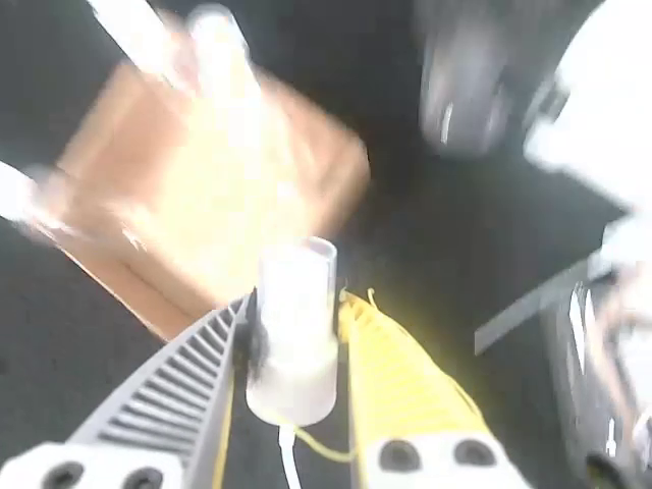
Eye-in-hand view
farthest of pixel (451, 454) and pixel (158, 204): Pixel (158, 204)
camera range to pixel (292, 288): 11.2 cm
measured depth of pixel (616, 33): 29.7 cm
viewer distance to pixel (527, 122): 30.4 cm
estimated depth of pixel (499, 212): 30.2 cm
